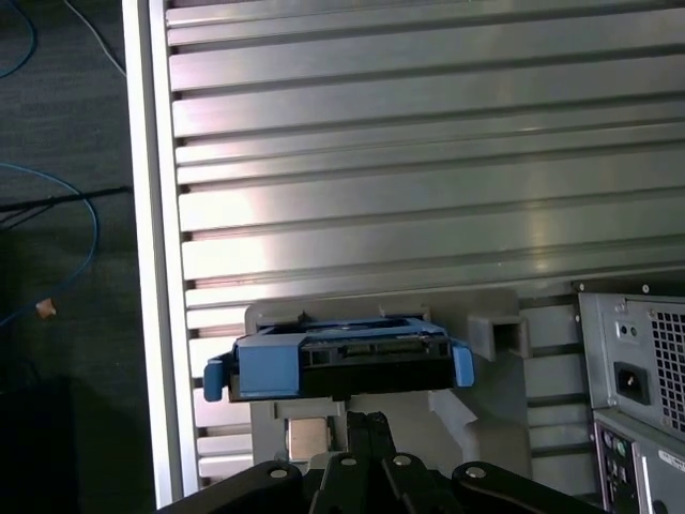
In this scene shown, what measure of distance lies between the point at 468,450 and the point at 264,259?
0.692ft

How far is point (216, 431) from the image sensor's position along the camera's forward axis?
340 millimetres

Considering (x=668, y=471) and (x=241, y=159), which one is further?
(x=241, y=159)

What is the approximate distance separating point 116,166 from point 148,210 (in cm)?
98.3

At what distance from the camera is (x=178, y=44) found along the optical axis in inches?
13.95

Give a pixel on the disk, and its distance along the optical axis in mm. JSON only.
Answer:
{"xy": [375, 354], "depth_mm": 188}

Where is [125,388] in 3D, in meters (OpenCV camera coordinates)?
(-0.586, 0.341, 1.134)

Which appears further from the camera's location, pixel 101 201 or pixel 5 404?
pixel 101 201

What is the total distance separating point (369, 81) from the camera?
0.349 m

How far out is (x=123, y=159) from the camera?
117.7 centimetres

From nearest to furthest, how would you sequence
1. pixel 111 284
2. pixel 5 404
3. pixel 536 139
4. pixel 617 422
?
pixel 617 422, pixel 536 139, pixel 5 404, pixel 111 284

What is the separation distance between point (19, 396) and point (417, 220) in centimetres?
108.6

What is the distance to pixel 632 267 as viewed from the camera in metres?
0.341

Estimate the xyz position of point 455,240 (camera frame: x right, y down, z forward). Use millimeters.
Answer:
(91, -17, 343)

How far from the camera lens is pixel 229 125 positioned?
1.148 ft

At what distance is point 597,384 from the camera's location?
324mm

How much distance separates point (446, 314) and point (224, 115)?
0.800 ft

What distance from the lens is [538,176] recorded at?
1.130ft
